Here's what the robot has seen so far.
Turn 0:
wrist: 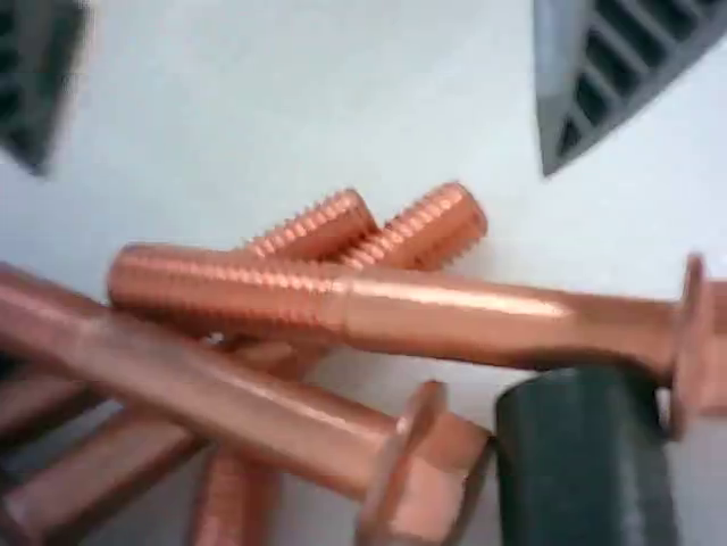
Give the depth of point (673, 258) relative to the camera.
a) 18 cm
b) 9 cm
a)
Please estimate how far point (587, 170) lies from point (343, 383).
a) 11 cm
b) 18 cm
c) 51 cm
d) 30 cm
a)
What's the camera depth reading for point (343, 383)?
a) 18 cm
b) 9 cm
a)
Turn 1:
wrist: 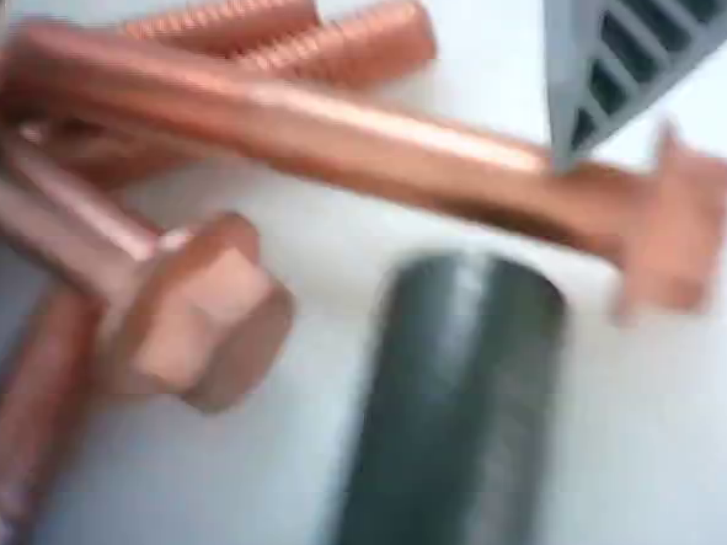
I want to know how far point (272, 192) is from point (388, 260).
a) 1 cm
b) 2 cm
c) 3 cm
c)
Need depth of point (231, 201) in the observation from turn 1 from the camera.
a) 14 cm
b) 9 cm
a)
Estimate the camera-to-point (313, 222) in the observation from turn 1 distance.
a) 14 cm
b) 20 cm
a)
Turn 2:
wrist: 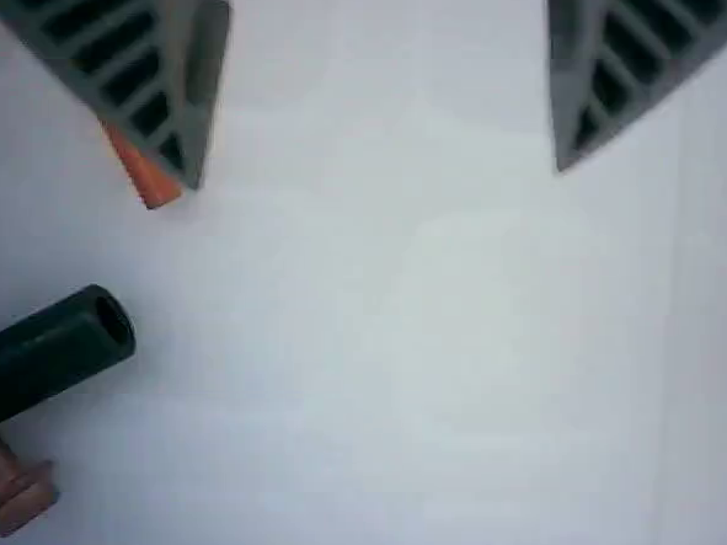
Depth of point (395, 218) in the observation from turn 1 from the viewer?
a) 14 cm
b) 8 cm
a)
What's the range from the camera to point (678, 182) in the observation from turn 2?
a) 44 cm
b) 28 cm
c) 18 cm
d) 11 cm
b)
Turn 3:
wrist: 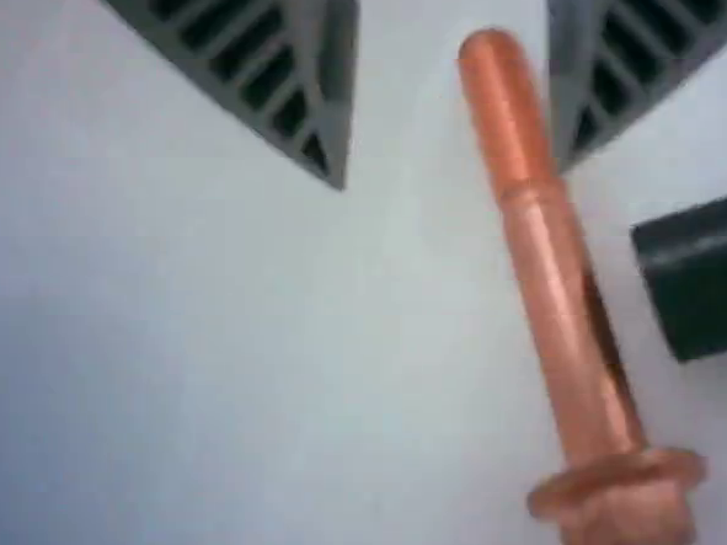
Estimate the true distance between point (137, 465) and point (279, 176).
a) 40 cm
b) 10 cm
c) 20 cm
b)
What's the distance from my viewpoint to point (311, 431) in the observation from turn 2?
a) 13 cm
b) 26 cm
b)
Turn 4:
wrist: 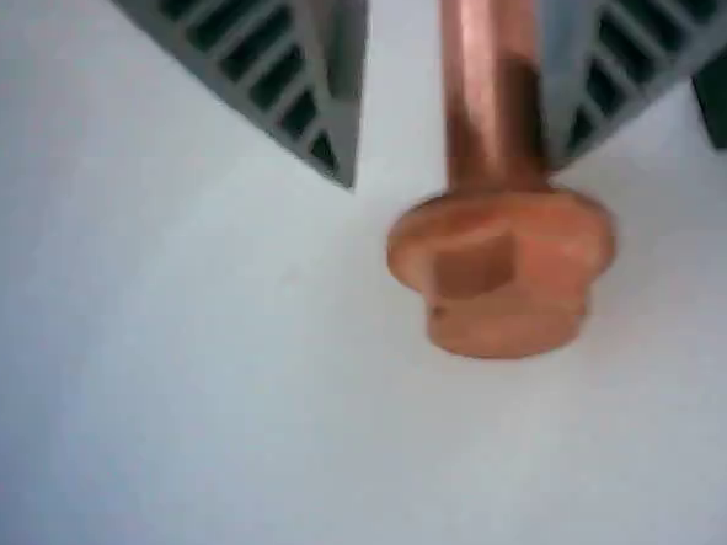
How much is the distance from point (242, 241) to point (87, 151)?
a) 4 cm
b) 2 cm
a)
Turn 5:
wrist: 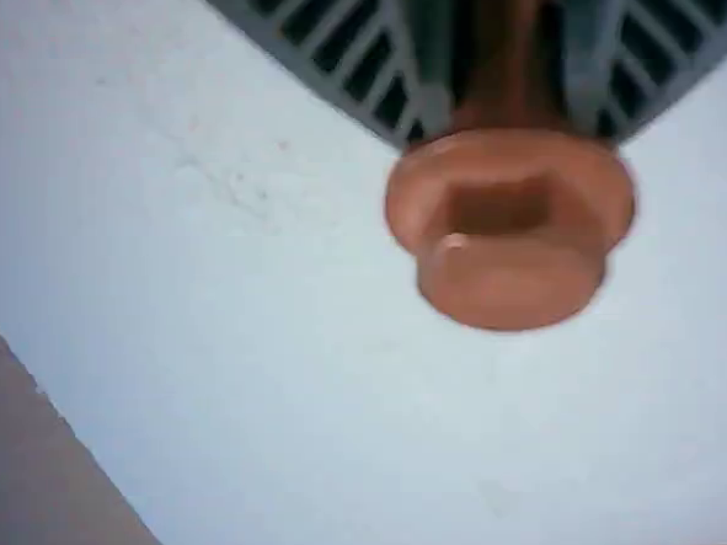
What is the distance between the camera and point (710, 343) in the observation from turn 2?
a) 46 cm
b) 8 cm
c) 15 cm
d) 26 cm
d)
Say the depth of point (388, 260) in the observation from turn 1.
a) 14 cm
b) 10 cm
a)
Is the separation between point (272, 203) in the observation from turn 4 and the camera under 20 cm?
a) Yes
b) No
a)
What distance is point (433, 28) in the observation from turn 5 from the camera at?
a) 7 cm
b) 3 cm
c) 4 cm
a)
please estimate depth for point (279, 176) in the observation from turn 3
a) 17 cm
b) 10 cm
a)
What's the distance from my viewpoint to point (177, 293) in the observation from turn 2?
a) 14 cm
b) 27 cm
b)
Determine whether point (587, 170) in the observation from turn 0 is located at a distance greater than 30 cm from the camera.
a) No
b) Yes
a)
